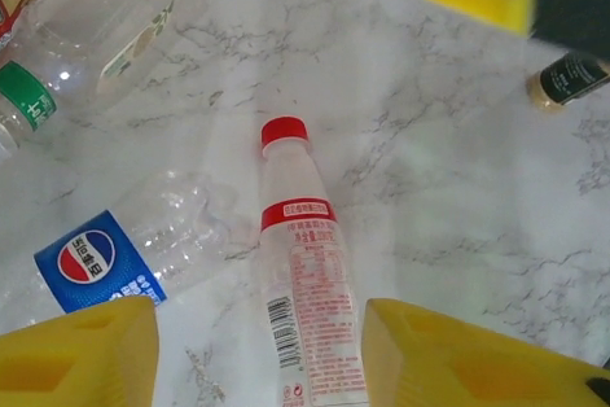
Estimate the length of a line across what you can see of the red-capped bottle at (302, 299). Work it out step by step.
Actual span ≈ 4.9 cm
Edges: (265, 304), (353, 293)
Apparent span = sqrt((353 - 265)^2 + (304 - 293)^2) = 89 px
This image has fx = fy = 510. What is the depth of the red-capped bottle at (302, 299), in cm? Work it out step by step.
Depth = focal length * actual span / apparent span = 510 * 4.9 / 89 = 28.1 cm
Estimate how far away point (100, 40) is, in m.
0.290
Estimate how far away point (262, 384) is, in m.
0.291
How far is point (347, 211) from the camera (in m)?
0.348
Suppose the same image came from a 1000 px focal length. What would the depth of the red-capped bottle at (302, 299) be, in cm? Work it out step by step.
Depth = focal length * actual span / apparent span = 1000 * 4.9 / 89 = 55.1 cm
